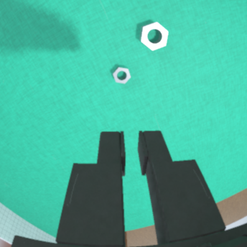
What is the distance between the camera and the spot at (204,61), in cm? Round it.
The spot at (204,61) sits about 28 centimeters away.
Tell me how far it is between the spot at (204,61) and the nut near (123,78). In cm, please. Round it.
approx 15 centimeters
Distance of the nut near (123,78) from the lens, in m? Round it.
0.28 meters or so.
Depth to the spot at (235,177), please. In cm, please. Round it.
It's 49 centimeters away.
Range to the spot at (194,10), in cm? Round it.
About 23 centimeters.
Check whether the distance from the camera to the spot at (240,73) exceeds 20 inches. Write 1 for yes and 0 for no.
0
